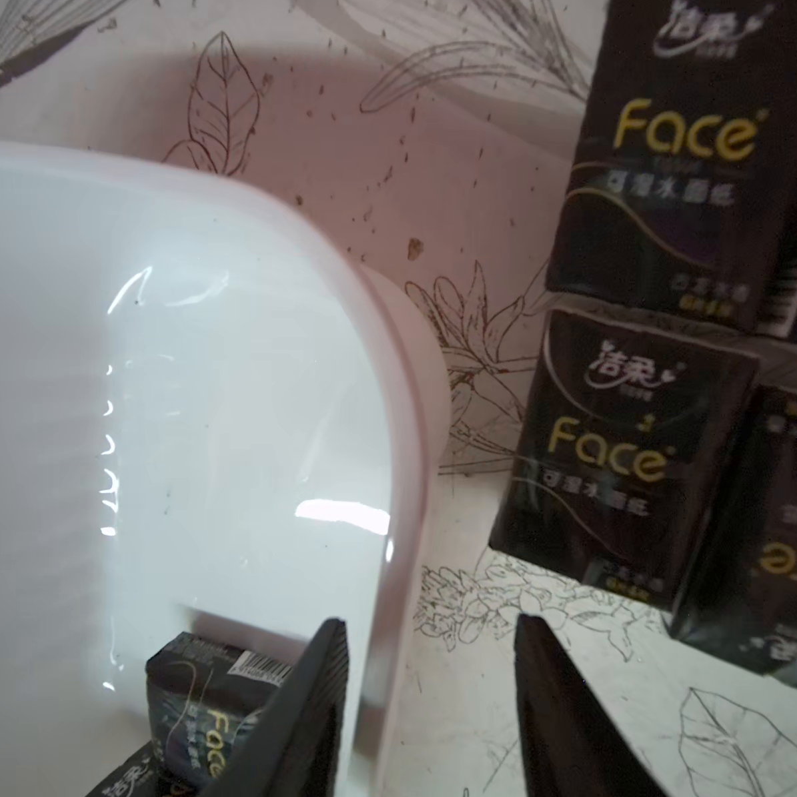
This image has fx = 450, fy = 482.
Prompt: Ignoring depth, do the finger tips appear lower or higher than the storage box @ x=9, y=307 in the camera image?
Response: The finger tips are lower in the camera image.

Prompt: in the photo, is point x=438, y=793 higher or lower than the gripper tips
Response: In the photo, point x=438, y=793 appears lower than the gripper tips.

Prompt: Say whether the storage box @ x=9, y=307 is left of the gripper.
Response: Yes.

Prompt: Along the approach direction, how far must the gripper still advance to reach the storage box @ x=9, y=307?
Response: 8.0 cm along the approach axis.

